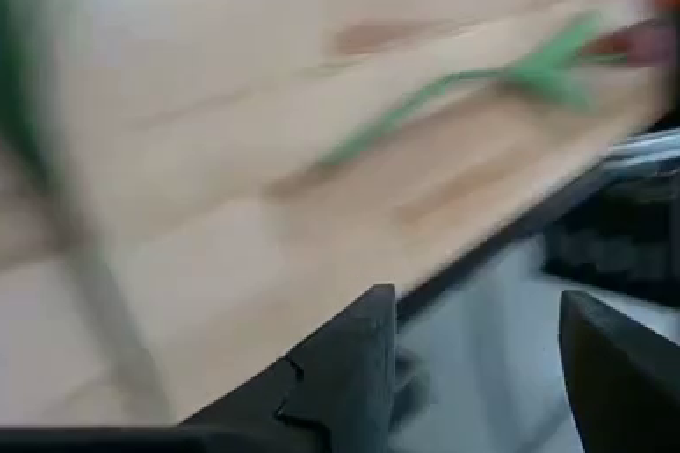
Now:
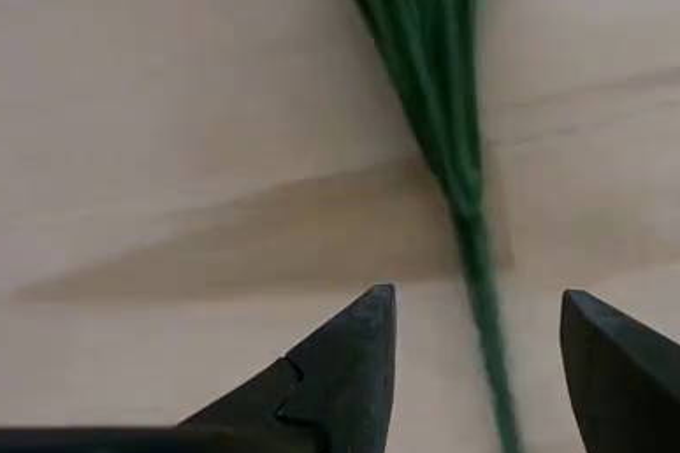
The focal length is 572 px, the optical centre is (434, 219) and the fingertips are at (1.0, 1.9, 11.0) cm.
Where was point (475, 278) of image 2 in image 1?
[76, 253]
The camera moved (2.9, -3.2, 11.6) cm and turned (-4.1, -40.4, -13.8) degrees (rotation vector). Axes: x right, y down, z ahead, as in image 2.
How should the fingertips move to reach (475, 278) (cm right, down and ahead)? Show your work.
Match in image 1: (76, 253)
Lens distortion: small
Corrected for the turn = (76, 253) rotated by (4.1, 40.4, 13.8) degrees = (521, 180)
Parallax in y = 180 - 278 = -98 px
Pixels from centre = 180 - 219 = -39 px
Depth = (focal length × move down - pixels from centre × move ahead) / parallax = (572 × (-3.2) - (-39) × 11.6) / (-98) = (-1830.4 - (-452.4)) / (-98) = -1378 / (-98) = 14.1 cm
Right of the camera = (x - centre x) × depth / focal length = (475 - 434) × 14.1 / 572 = 1.0 cm
Down from the camera = (y - centre y) × depth / focal length = (278 - 219) × 14.1 / 572 = 1.5 cm
From the fingertips = (right, down, depth) - fingertips = (1.0, 1.5, 14.1) - (1.0, 1.9, 11.0) = (0.0, -0.4, 3.1) cm
Would the fingertips close on that exact spot? no
